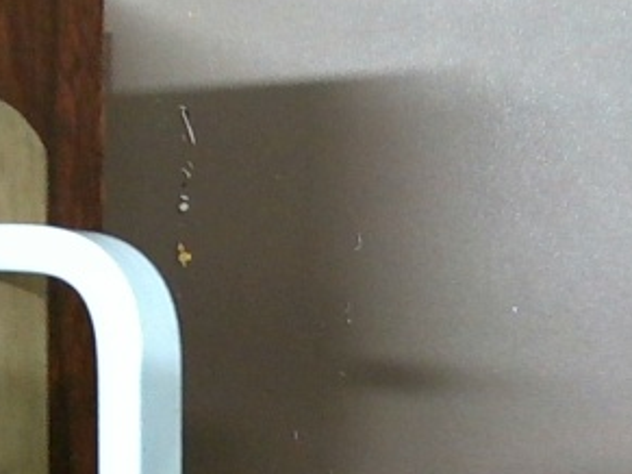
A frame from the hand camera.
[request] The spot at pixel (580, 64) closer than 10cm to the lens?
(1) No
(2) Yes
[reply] 1
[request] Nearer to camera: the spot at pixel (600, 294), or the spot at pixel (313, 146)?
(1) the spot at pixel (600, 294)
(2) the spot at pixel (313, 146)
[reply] 1
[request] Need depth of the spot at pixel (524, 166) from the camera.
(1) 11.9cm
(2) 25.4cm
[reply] 2
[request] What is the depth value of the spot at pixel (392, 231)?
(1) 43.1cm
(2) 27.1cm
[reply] 2
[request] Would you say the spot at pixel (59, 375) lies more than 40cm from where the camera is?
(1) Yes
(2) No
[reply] 2
